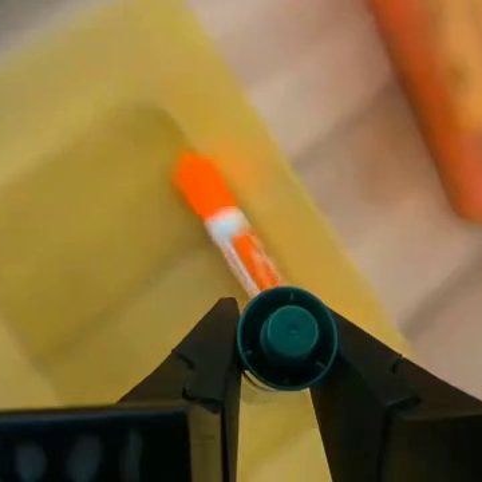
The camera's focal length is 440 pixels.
the teal-capped marker located at <287, 326> width (real) - 1.9cm.
